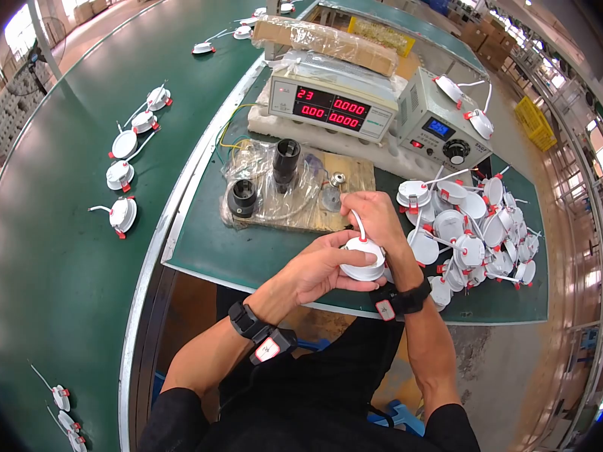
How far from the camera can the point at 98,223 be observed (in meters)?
0.368

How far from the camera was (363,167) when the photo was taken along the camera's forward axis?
447 millimetres

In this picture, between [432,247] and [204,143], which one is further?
[204,143]

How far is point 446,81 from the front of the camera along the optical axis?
332mm

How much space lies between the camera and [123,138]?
0.412 metres

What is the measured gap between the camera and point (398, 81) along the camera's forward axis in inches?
21.46

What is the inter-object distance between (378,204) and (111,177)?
1.782 ft

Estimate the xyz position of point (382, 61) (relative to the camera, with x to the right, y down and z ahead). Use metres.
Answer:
(0.159, -0.320, 0.349)

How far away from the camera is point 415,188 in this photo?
40.9 cm

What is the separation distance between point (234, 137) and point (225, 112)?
0.088 m

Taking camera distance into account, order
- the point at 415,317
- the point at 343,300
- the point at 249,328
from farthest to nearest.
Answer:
1. the point at 343,300
2. the point at 415,317
3. the point at 249,328

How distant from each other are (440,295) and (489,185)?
29.0 cm

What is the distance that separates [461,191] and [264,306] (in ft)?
1.429

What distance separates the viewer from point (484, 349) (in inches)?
47.29

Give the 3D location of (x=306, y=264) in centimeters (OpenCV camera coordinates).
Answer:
(0.7, 4.7, 28.2)

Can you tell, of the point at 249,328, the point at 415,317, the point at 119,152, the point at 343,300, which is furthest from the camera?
the point at 119,152

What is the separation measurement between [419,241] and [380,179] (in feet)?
0.499

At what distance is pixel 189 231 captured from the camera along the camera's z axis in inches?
14.75

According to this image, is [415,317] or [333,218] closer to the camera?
[415,317]

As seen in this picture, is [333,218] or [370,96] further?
[333,218]

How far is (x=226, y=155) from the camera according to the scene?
434 mm

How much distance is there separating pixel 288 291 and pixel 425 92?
0.437m

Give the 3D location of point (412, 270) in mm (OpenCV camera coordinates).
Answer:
(161, 64, 304)
